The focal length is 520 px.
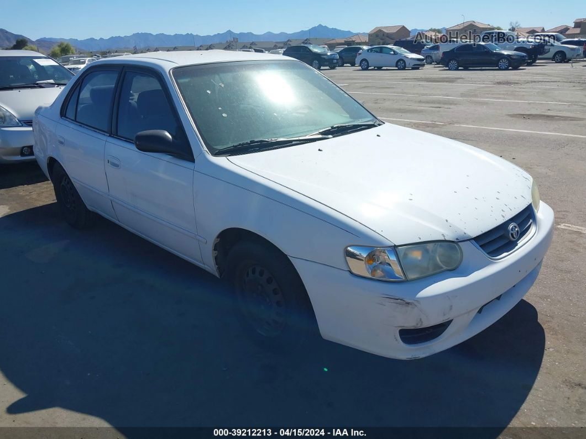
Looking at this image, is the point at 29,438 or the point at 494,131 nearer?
the point at 29,438

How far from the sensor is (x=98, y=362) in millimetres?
3211

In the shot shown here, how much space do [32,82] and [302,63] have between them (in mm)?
5631

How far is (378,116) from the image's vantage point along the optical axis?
37.9 feet

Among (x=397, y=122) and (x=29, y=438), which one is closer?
(x=29, y=438)

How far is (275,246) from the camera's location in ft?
9.39

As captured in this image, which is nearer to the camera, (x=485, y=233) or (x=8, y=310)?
(x=485, y=233)

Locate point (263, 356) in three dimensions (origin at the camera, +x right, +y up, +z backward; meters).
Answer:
(-0.18, -0.84, -3.19)

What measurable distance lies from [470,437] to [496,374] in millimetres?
541

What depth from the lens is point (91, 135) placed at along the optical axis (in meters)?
4.39

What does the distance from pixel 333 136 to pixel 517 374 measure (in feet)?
6.30

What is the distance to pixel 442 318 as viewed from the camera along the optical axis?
8.16 feet

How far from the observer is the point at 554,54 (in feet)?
95.9

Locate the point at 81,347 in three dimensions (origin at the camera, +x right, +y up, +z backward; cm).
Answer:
(-136, -83, -337)

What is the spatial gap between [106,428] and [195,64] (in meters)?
2.49

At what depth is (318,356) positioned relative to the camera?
3.18m

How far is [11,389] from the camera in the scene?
300 centimetres

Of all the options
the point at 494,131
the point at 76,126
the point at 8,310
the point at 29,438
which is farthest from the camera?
the point at 494,131

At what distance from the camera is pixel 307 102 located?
394 centimetres

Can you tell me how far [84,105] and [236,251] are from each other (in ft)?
8.36

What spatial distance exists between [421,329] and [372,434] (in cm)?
57

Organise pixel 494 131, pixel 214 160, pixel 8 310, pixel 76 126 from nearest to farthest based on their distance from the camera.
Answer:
pixel 214 160 → pixel 8 310 → pixel 76 126 → pixel 494 131

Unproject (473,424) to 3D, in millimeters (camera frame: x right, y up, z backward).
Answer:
(892, -1014, -2582)
